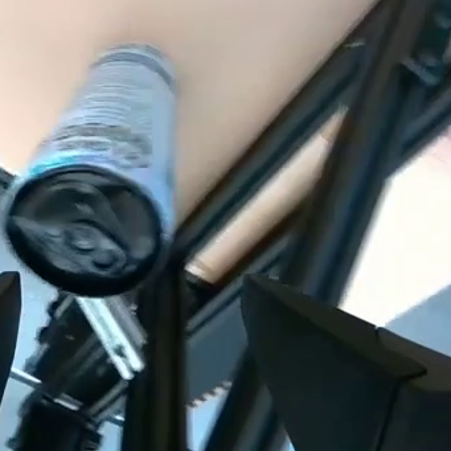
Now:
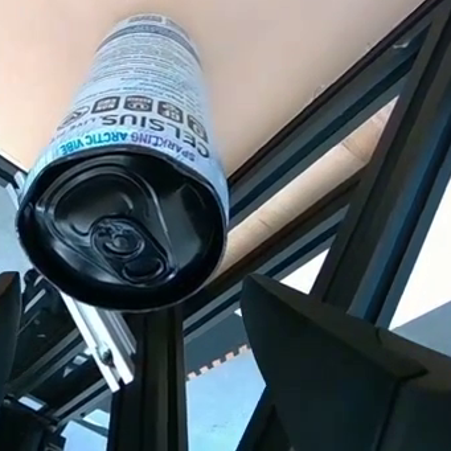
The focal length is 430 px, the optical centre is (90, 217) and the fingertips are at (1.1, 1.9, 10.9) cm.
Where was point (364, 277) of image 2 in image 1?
[315, 263]
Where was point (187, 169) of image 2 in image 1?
[123, 180]
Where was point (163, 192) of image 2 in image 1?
[113, 199]
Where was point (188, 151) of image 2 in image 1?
[126, 164]
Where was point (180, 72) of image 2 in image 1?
[141, 95]
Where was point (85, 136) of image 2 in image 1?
[47, 160]
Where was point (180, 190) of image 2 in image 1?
[125, 196]
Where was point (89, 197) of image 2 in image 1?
[57, 207]
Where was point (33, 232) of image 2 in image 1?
[18, 236]
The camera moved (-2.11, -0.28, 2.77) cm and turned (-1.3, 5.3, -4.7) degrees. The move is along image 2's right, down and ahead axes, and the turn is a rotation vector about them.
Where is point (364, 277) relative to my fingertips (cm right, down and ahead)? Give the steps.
Match in image 1: (315, 263)
Lens distortion: small
With the camera's turn undone = (315, 263) rotated by (1.3, -5.3, 4.7) degrees = (262, 267)
Disparity in x = 262 - 364 = -102 px
Pixels from centre = 262 - 90 = 172 px
Depth = (focal length · move right - pixels from centre · move ahead) / disparity = (430 · (-2.11) - 172 · 2.77) / (-102) = (-907.3 - 476.44) / (-102) = -1383.74 / (-102) = 13.6 cm
Right of the camera = (x - centre x) · depth / focal length = (364 - 90) · 13.6 / 430 = 8.7 cm
Down from the camera = (y - centre y) · depth / focal length = (277 - 217) · 13.6 / 430 = 1.9 cm
Offset = (right, down, depth) - fingertips = (8.7, 1.9, 13.6) - (1.1, 1.9, 10.9) = (7.6, 0.0, 2.7) cm
Between the fingers? no
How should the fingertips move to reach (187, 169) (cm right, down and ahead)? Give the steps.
Match in image 1: (123, 180)
Lens distortion: small
With the camera's turn undone = (123, 180) rotated by (1.3, -5.3, 4.7) degrees = (87, 171)
Disparity in x = 87 - 187 = -100 px
Pixels from centre = 87 - 90 = -3 px
Depth = (focal length · move right - pixels from centre · move ahead) / disparity = (430 · (-2.11) - (-3) · 2.77) / (-100) = (-907.3 - (-8.31)) / (-100) = -898.99 / (-100) = 9.0 cm
Right of the camera = (x - centre x) · depth / focal length = (187 - 90) · 9.0 / 430 = 2.0 cm
Down from the camera = (y - centre y) · depth / focal length = (169 - 217) · 9.0 / 430 = -1.0 cm
Offset = (right, down, depth) - fingertips = (2.0, -1.0, 9.0) - (1.1, 1.9, 10.9) = (0.9, -2.9, -1.9) cm
Between the fingers? no
